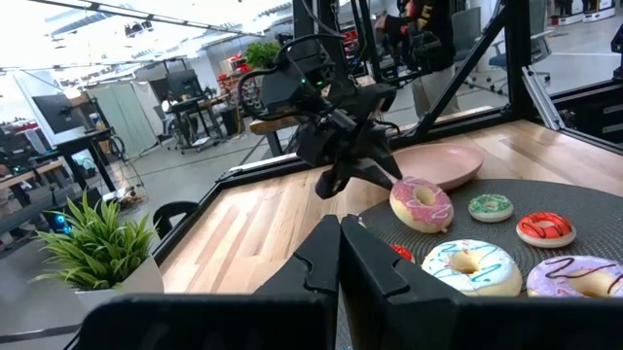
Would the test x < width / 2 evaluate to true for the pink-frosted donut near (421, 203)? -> no
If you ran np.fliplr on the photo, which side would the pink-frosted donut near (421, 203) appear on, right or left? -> left
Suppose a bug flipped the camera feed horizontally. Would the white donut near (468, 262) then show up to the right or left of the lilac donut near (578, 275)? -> right
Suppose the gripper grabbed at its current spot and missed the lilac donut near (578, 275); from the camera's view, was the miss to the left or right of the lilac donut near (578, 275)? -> left
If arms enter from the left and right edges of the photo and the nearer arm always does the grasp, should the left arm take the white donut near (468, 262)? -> no
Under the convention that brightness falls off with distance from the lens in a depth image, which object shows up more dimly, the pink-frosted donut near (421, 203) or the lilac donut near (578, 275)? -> the pink-frosted donut
